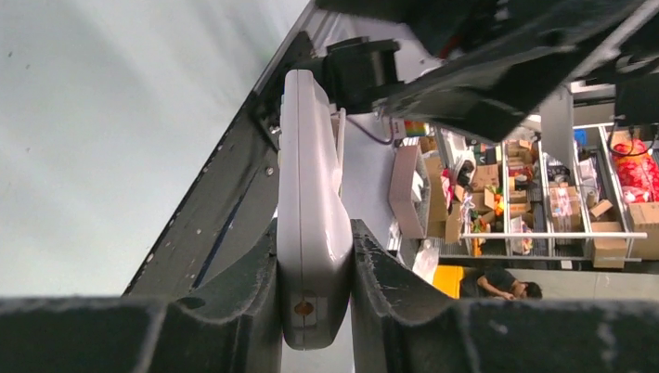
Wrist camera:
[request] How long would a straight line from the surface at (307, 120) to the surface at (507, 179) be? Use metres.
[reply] about 4.44 metres
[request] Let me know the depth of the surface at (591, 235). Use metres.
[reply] about 3.66 metres
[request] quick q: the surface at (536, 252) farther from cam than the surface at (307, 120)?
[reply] yes
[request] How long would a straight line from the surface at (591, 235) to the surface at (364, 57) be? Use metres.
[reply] about 4.03 metres
